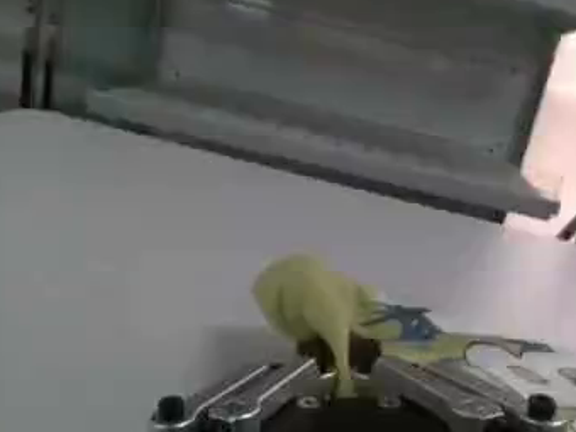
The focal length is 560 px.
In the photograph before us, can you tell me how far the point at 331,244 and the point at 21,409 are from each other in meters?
0.246

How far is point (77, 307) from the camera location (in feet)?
0.850

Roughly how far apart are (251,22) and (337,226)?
0.995 meters

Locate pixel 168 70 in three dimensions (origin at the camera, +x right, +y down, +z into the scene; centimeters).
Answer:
(-28.8, -35.3, 135.7)

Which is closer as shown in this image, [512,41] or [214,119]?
[214,119]

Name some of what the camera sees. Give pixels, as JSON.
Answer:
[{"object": "green fabric", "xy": [312, 307]}]

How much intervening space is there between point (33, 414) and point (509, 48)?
131.2cm

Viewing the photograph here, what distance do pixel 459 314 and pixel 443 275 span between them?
0.057 metres

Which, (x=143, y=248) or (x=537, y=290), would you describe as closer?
(x=143, y=248)

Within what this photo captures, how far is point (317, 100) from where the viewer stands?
4.432 ft

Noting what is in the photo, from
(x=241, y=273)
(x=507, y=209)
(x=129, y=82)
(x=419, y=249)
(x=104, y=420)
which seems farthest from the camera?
(x=129, y=82)

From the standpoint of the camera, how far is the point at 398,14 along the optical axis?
1.273m

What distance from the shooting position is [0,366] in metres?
0.212

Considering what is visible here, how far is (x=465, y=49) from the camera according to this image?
4.197 ft

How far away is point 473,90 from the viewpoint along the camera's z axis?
1303 mm

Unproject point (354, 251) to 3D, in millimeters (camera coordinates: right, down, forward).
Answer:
(48, 25, 399)

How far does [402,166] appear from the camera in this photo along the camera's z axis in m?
1.021

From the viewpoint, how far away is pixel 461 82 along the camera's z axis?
4.267ft
